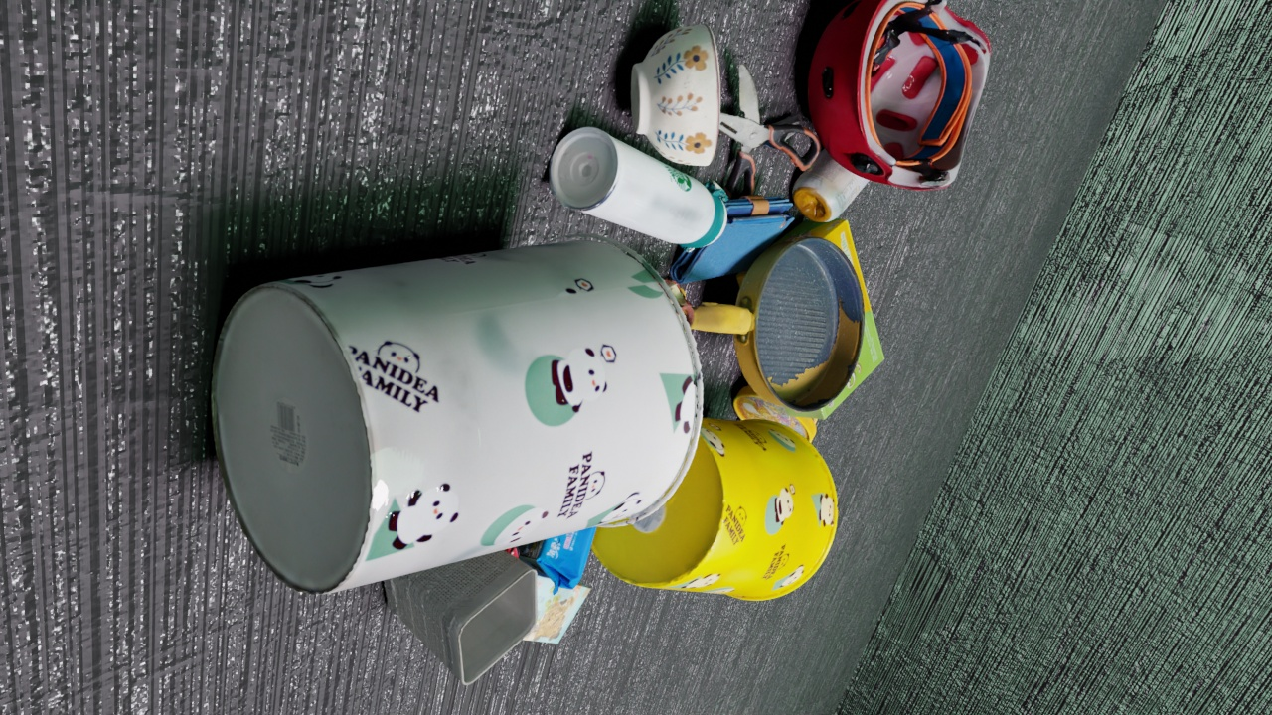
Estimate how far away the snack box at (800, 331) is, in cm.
115.0
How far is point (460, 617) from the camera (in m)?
0.76
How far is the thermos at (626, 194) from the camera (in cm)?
81.2
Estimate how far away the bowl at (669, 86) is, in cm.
75.5
